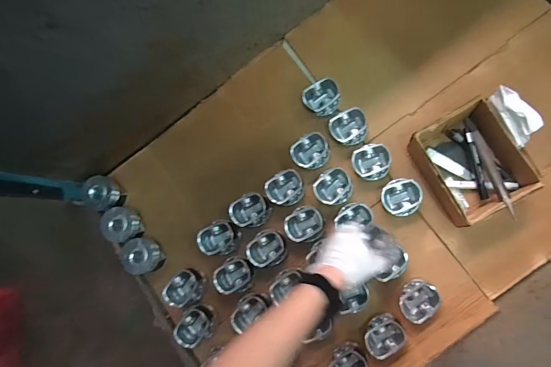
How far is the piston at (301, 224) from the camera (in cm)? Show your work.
Edges: (283, 224), (324, 224)
Physical span ≈ 8.5 cm
Apparent span = 324 − 283 = 41 px
Focal length ≈ 330 px
Depth = focal length × physical span ÷ apparent span = 330 × 8.5 ÷ 41 = 68.4 cm
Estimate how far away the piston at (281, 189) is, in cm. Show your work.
Edges: (263, 187), (304, 187)
Physical span ≈ 8.5 cm
Apparent span = 304 − 263 = 41 px
Depth = focal length × physical span ÷ apparent span = 330 × 8.5 ÷ 41 = 68.4 cm
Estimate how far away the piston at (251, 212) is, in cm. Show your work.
Edges: (227, 210), (270, 210)
Physical span ≈ 9.2 cm
Apparent span = 270 − 227 = 43 px
Depth = focal length × physical span ÷ apparent span = 330 × 9.2 ÷ 43 = 70.6 cm
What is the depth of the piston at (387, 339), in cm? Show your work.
Edges: (371, 318), (395, 353)
Physical span ≈ 8.4 cm
Apparent span = √((395 − 371)² + (353 − 318)²) = 42 px
Depth = focal length × physical span ÷ apparent span = 330 × 8.4 ÷ 42 = 66.0 cm
